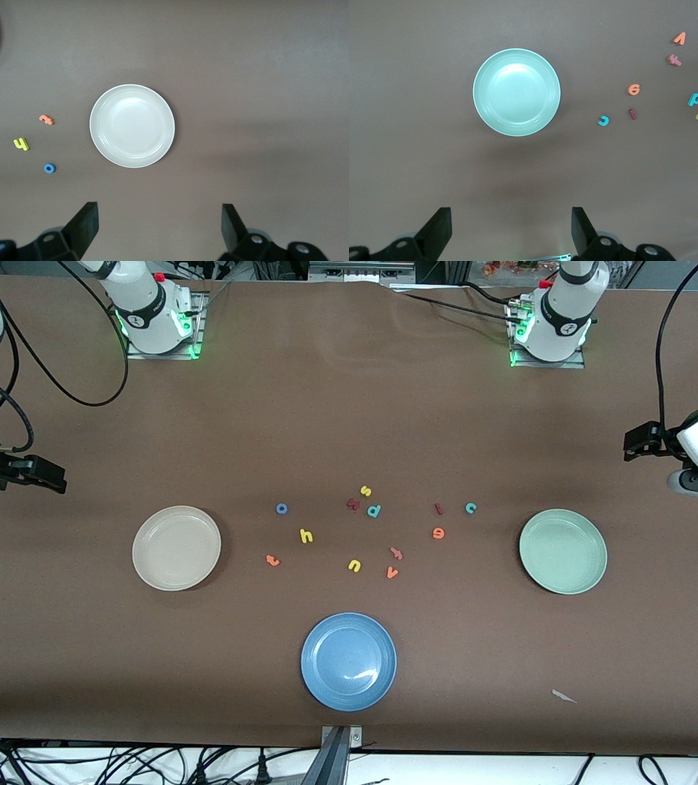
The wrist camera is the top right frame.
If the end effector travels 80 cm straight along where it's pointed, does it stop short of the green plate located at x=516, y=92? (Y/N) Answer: N
